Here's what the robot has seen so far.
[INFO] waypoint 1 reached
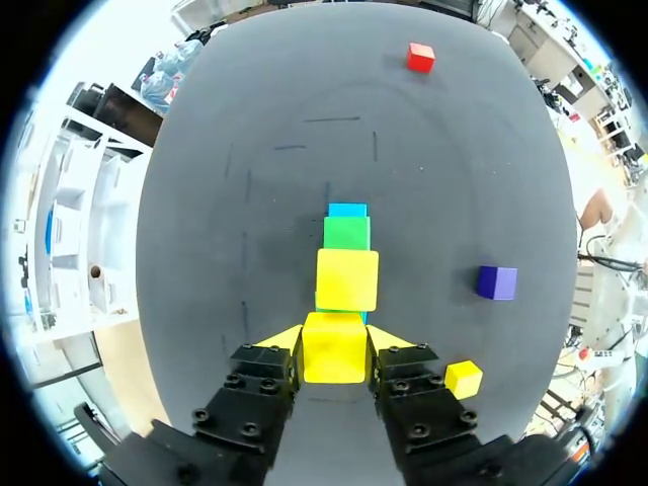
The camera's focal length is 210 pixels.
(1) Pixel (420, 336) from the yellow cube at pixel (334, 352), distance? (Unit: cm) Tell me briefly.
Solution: Looks like 13.0 centimetres.
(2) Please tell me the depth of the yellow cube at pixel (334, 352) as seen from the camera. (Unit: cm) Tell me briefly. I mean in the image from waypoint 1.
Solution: Around 9.0 centimetres.
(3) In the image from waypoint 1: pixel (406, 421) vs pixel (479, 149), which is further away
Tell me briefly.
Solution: pixel (479, 149)
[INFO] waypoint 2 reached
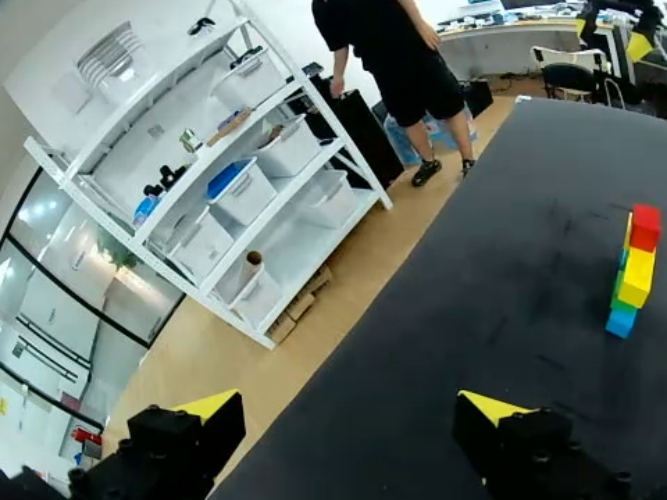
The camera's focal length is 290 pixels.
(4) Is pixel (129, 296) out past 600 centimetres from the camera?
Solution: No.
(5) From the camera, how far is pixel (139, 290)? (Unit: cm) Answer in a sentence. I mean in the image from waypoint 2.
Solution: The camera is 250.1 centimetres from pixel (139, 290).
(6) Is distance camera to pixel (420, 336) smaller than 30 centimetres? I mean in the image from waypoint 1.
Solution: Yes.
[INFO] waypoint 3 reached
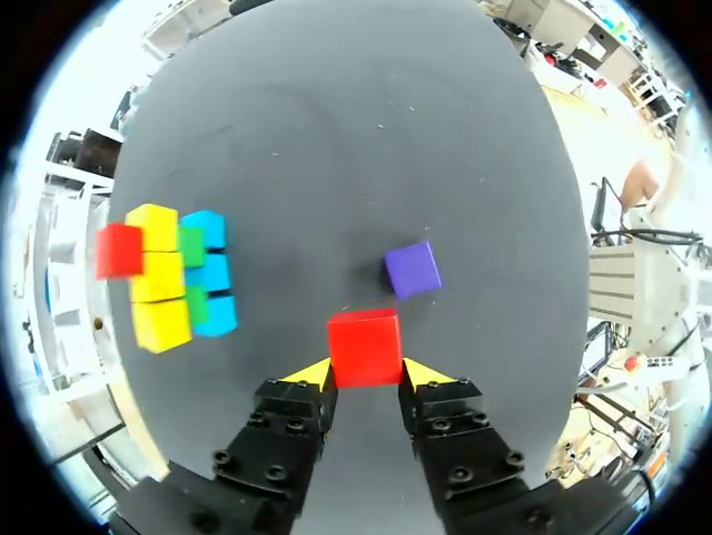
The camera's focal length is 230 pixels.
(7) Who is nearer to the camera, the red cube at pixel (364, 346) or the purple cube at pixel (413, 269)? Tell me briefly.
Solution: The red cube, by the look of it.
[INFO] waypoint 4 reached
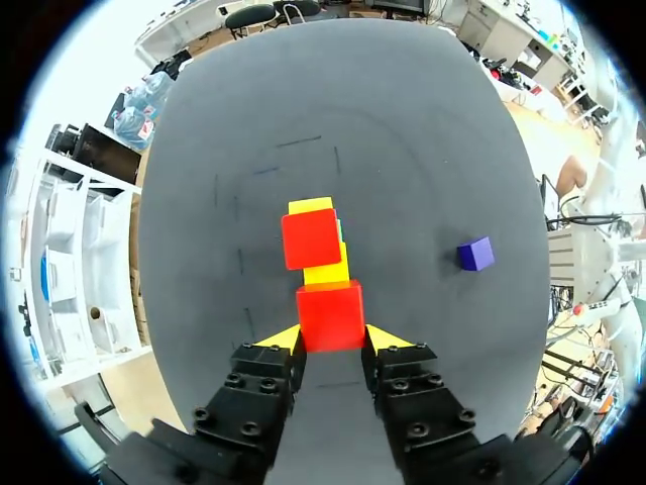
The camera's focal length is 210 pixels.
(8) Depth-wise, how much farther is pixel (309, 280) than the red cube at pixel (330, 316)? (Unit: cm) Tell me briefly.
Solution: Roughly 4.3 centimetres farther from the camera.
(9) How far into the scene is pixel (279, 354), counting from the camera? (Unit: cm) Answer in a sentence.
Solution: It's about 7.2 centimetres away.
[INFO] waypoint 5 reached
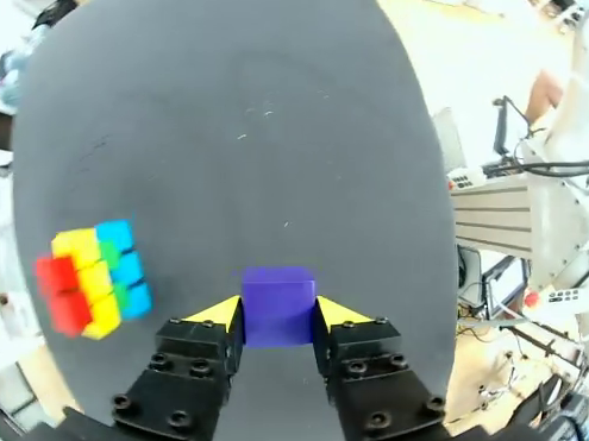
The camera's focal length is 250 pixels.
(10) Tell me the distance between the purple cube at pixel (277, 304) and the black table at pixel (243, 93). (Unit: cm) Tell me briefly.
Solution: Just about 21.0 centimetres.
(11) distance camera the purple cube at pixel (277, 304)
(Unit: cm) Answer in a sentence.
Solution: The purple cube at pixel (277, 304) sits about 10.3 centimetres away.
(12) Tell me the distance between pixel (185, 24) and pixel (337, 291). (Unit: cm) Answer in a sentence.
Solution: My estimate is 36.1 centimetres.
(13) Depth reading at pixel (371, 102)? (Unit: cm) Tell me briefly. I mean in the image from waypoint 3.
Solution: Roughly 17.0 centimetres.
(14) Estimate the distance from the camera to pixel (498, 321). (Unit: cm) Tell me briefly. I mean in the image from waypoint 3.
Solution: About 16.5 centimetres from the camera.
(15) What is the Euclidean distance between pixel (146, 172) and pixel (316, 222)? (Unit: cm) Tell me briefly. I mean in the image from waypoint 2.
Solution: 106.6 centimetres
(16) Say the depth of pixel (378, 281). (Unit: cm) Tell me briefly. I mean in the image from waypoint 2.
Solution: Looks like 144.4 centimetres.
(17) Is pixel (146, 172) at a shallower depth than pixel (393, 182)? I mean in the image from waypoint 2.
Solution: Yes.
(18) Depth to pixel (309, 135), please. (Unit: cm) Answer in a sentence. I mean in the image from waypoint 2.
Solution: It's about 143.6 centimetres away.
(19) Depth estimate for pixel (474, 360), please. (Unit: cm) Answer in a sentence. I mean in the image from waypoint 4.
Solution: Its depth is about 20.9 centimetres.
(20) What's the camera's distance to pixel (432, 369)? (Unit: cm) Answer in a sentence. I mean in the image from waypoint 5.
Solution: That's 24.0 centimetres.
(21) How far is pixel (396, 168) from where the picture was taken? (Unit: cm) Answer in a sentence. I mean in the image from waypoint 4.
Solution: I'd estimate 23.4 centimetres.
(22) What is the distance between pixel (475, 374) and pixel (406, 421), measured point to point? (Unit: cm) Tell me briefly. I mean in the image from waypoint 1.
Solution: Around 17.3 centimetres, point to point.
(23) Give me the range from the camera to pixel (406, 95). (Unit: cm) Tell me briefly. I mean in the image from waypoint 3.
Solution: Close to 16.7 centimetres.
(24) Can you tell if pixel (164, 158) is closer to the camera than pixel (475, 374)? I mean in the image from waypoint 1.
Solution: No.
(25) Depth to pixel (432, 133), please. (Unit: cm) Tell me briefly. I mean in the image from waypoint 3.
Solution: 16.6 centimetres, roughly.
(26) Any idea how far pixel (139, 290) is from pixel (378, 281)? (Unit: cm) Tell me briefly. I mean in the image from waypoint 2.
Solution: 246.1 centimetres
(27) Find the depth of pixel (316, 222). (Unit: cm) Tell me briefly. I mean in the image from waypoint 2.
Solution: Approximately 176.3 centimetres.
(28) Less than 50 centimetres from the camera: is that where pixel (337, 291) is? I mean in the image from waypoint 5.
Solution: Yes.
